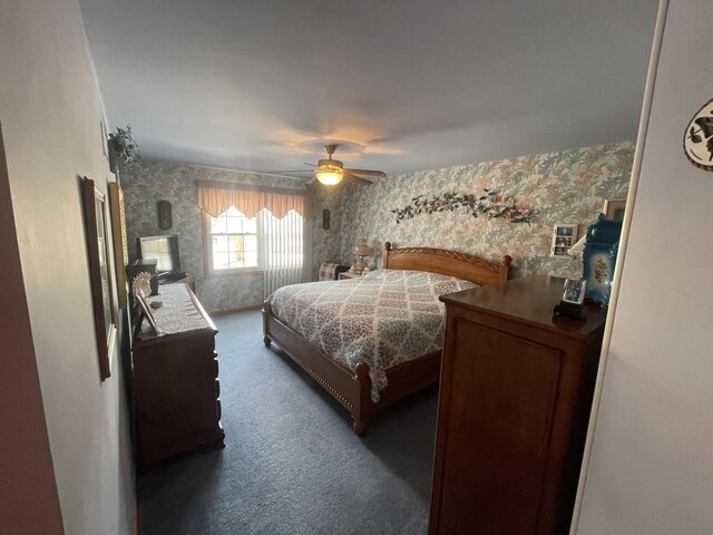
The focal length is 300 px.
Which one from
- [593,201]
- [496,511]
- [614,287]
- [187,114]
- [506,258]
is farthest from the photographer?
[506,258]

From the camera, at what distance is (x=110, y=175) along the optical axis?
2.01 metres

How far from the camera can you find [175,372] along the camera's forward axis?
1769 mm

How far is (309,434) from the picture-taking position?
218cm

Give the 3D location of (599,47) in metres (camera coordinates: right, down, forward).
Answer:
(1.02, -0.92, 1.24)

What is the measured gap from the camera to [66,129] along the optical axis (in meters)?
0.73

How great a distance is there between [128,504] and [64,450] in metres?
1.17

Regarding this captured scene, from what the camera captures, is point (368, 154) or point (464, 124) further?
point (368, 154)

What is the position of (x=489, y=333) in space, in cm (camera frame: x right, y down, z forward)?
(46, 23, 103)

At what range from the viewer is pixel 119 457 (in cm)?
113

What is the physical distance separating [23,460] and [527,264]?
3.65 meters

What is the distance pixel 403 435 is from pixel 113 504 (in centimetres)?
180

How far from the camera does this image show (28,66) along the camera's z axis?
0.46 metres

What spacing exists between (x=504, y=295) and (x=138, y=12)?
1.77 metres

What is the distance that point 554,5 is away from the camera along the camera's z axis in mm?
1022

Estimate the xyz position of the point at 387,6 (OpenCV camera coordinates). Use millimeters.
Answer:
(108, -917, 1040)

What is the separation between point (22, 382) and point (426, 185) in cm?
428

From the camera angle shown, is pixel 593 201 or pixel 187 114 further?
pixel 593 201

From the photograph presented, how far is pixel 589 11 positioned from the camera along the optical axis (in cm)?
105

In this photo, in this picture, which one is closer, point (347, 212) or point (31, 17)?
point (31, 17)

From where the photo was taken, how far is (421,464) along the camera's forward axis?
1938mm

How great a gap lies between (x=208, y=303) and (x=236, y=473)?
3243 millimetres

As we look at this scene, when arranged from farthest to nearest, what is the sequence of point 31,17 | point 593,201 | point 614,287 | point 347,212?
point 347,212 → point 593,201 → point 614,287 → point 31,17
